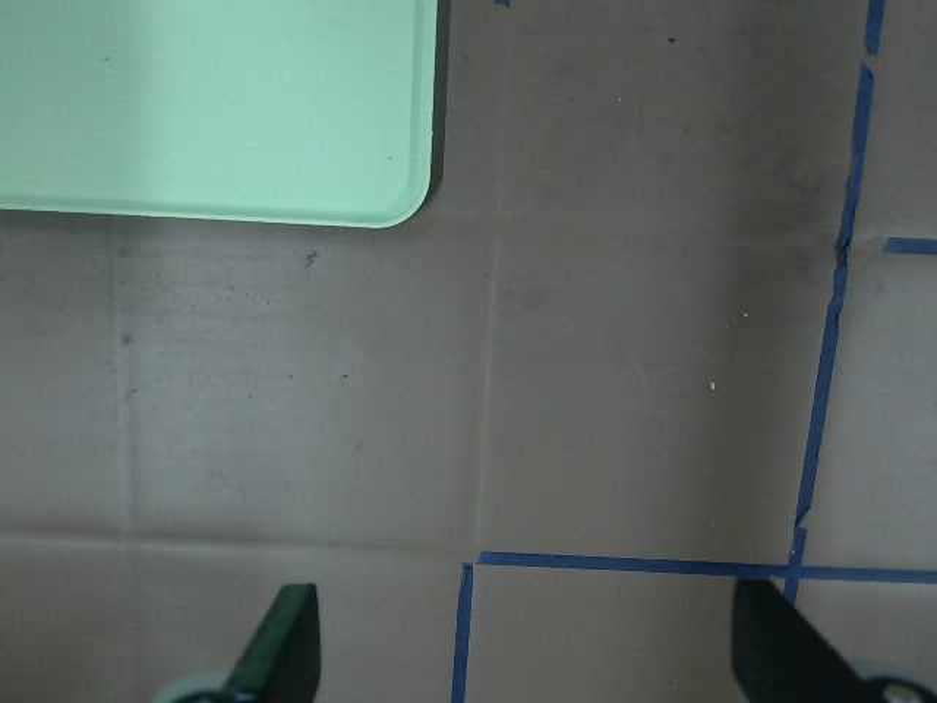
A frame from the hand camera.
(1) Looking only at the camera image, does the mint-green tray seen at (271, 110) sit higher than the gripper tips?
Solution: yes
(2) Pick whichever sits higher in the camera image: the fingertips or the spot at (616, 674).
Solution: the fingertips
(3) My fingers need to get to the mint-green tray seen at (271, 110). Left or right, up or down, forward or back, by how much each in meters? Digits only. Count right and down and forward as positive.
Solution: -0.141, -0.183, 0.289
